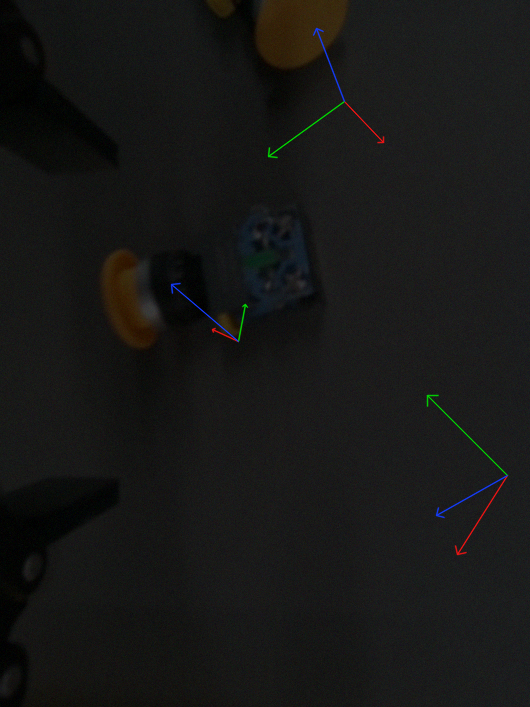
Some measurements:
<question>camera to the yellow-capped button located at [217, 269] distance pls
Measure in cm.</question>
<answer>That's 18.9 centimetres.</answer>
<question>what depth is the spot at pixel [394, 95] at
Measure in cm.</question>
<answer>Looks like 19.9 centimetres.</answer>
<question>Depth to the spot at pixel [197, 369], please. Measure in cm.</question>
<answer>21.8 centimetres, roughly.</answer>
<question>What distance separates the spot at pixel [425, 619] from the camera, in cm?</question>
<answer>It's 18.7 centimetres away.</answer>
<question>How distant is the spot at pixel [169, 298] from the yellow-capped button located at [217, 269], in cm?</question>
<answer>Somewhere around 2.2 centimetres.</answer>
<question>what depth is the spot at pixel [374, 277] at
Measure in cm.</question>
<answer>Estimated at 19.9 centimetres.</answer>
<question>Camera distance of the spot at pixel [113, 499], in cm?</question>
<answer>14.5 centimetres.</answer>
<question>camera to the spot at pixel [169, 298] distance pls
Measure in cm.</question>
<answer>The spot at pixel [169, 298] sits about 19.4 centimetres away.</answer>
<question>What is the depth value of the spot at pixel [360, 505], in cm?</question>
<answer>Estimated at 19.6 centimetres.</answer>
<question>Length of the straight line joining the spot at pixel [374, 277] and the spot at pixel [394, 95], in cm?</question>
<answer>It's about 7.2 centimetres.</answer>
